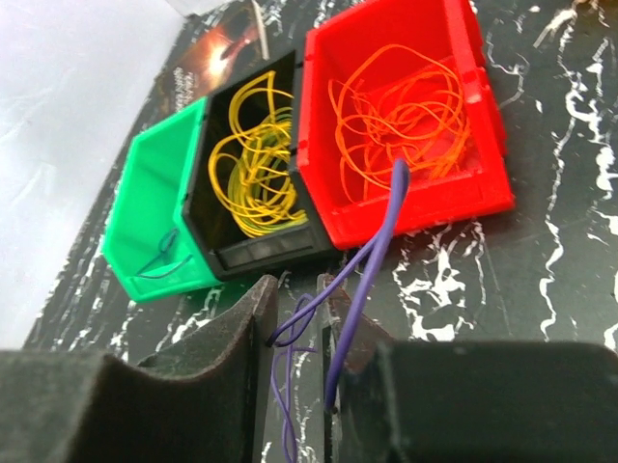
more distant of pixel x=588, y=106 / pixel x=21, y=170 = pixel x=21, y=170
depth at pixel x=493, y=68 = 12.6 inches
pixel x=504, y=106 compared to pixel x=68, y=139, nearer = pixel x=504, y=106
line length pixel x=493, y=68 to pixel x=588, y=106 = 3.2 inches
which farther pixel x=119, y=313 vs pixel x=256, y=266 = pixel x=119, y=313
